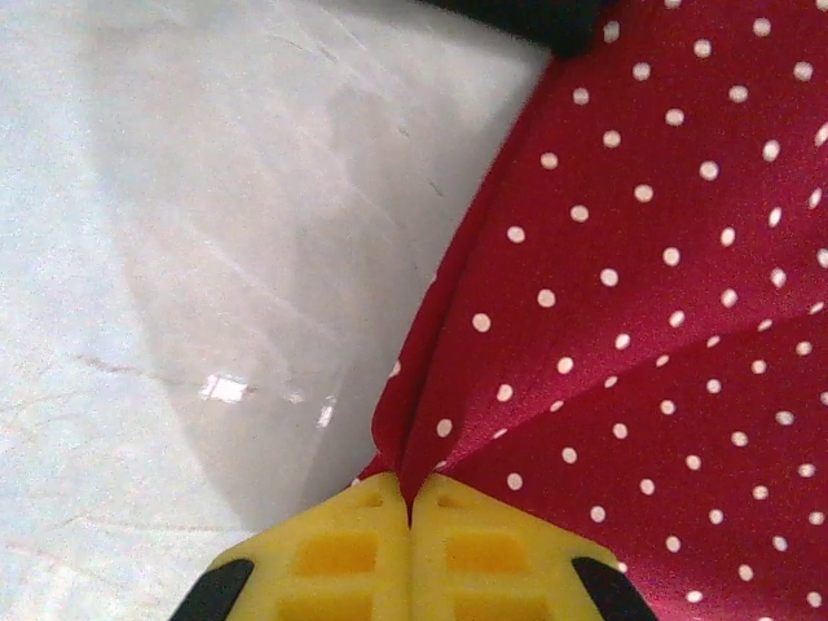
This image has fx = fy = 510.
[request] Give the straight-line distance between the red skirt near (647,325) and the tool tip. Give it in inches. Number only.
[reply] 2.9
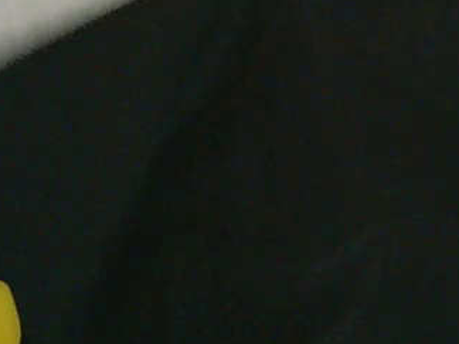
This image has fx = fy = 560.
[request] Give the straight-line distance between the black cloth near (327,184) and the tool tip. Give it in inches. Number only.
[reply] 7.2
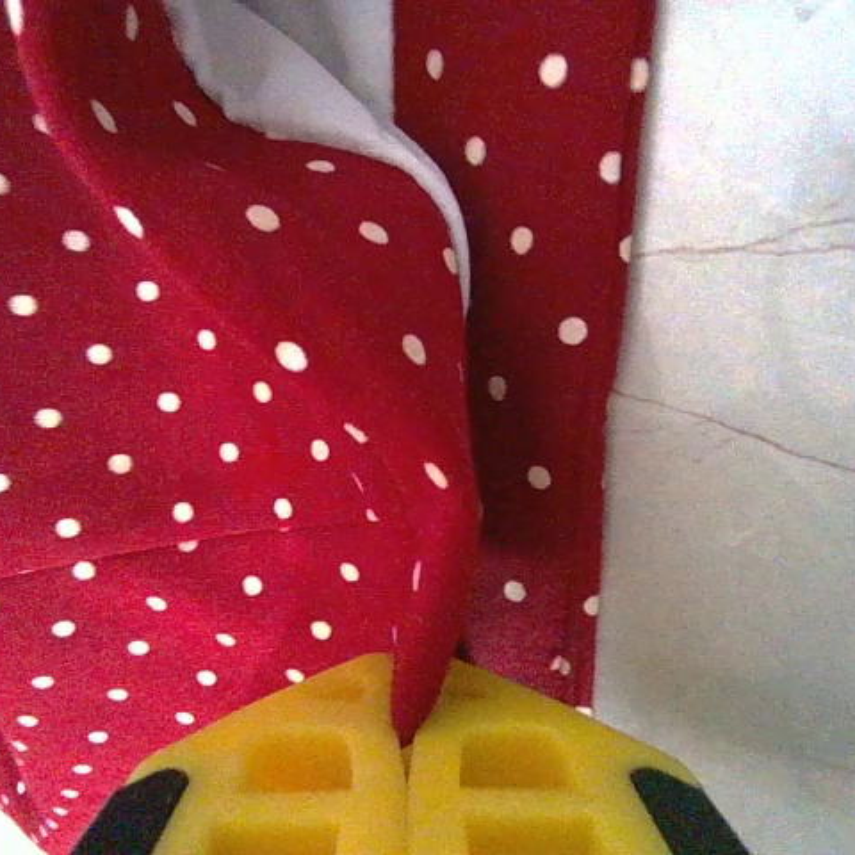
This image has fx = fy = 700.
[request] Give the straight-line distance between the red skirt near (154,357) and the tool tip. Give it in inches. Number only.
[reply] 2.4
